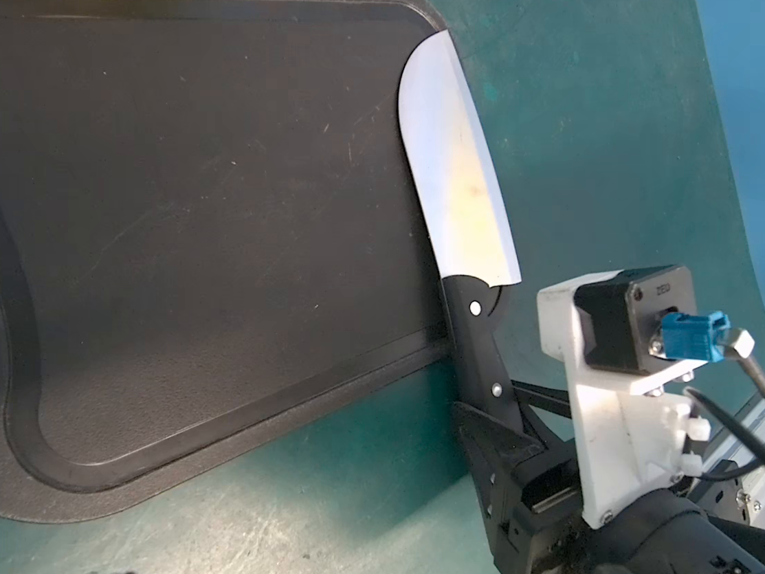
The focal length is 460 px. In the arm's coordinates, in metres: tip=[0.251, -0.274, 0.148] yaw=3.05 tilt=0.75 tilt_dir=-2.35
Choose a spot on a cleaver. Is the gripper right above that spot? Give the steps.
Cleaver: at (458, 157)
Going straight down, the gripper lands at: (218, 448)
Error right in the image ≈ 0.135 m
Error up in the image ≈ 0.150 m
Image right, in the arm's axes = (cos(yaw), sin(yaw)) = (cos(3.05), sin(3.05)) = (-0.996, 0.091)
Image up, in the arm's axes = (-sin(yaw), cos(yaw)) = (-0.091, -0.996)
Move = error right × image right + error up × image up = 0.135 × (-0.996, 0.091) + 0.150 × (-0.091, -0.996) = (-0.148, -0.137) m
Goal = tip + move = (0.251, -0.274) + (-0.148, -0.137) = (0.103, -0.411) m
Distance to move = √((-0.148)² + (-0.137)²) = 0.202 m
Lined up (within 0.02 m)? 0.202 ≥ 0.02, so no
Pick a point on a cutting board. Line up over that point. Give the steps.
Cutting board: at (144, 189)
Going straight down, the gripper lands at: (218, 448)
Error right in the image ≈ -0.035 m
Error up in the image ≈ 0.106 m
Image right, in the arm's axes = (cos(yaw), sin(yaw)) = (cos(3.05), sin(3.05)) = (-0.996, 0.091)
Image up, in the arm's axes = (-sin(yaw), cos(yaw)) = (-0.091, -0.996)
Move = error right × image right + error up × image up = -0.035 × (-0.996, 0.091) + 0.106 × (-0.091, -0.996) = (0.025, -0.109) m
Goal = tip + move = (0.251, -0.274) + (0.025, -0.109) = (0.276, -0.383) m
Distance to move = √(0.025² + (-0.109)²) = 0.112 m
Lined up before moving (within 0.02 m)? 0.112 ≥ 0.02, so no
